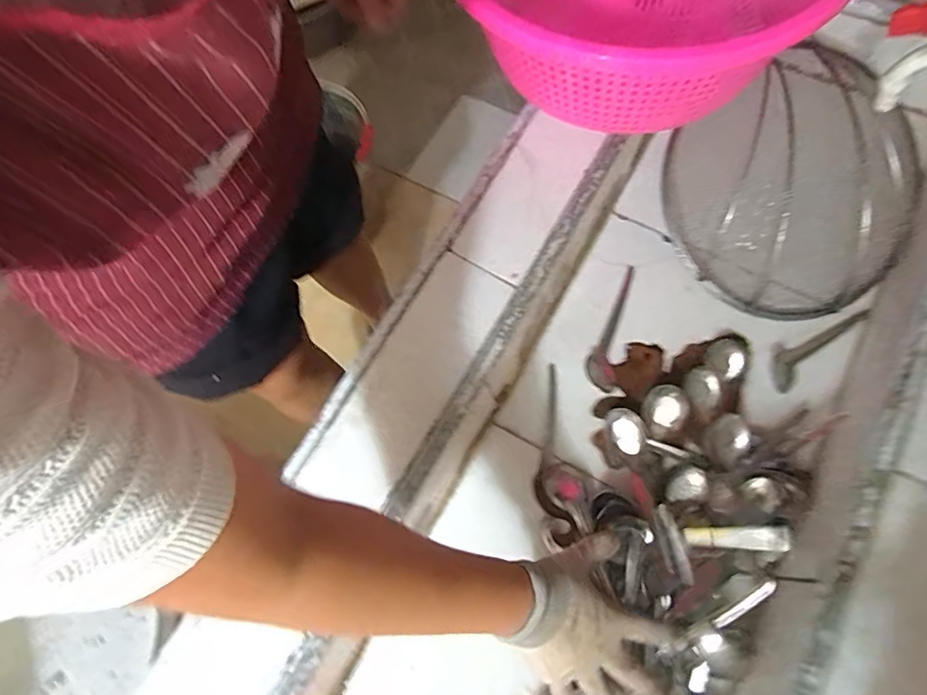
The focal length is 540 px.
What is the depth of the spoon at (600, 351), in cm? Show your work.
Edges: (627, 266), (609, 393)
Real size parallel to the image plane ≈ 14.7 cm
Size in the image = √((627 − 609)² + (393 − 266)²) = 128 px
Distance = focal length × real size ÷ size in the image = 540 × 14.7 ÷ 128 = 62.0 cm
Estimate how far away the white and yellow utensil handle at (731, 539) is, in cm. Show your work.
Edges: (683, 535), (792, 540)
Real size parallel to the image plane ≈ 9.9 cm
Size in the image = √((792 − 683)² + (540 − 535)²) = 109 px
Distance = focal length × real size ÷ size in the image = 540 × 9.9 ÷ 109 = 49.0 cm
